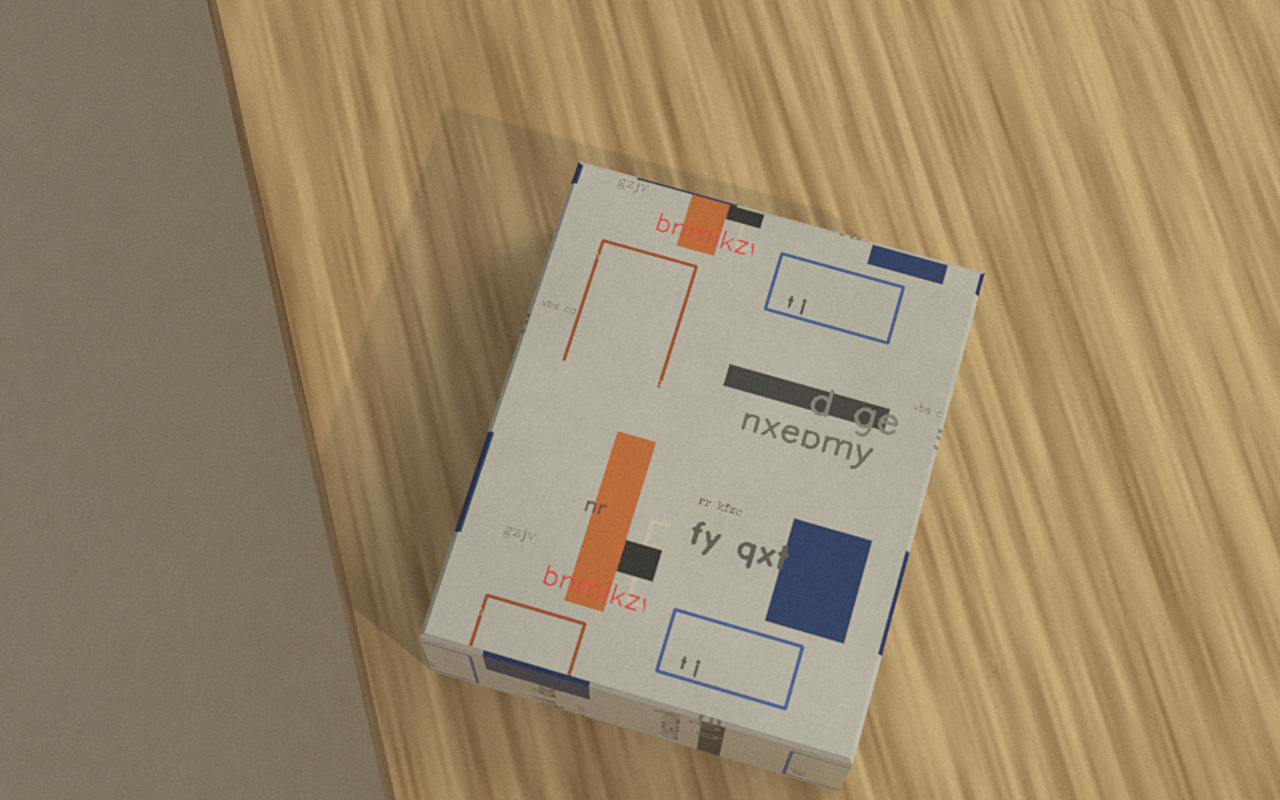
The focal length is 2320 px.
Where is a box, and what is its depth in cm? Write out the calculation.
Position in the image: (704, 475)
Edge pixels: (627, 728), (779, 216)
Size in the image = √((779 - 627)² + (728 - 216)²) = 534 px
True size ≈ 9.5 cm
Depth = focal length × true size / size in the image = 2320 × 9.5 / 534 = 41.3 cm
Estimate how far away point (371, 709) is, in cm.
41.6
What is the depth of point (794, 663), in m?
0.389
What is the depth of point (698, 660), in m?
0.389
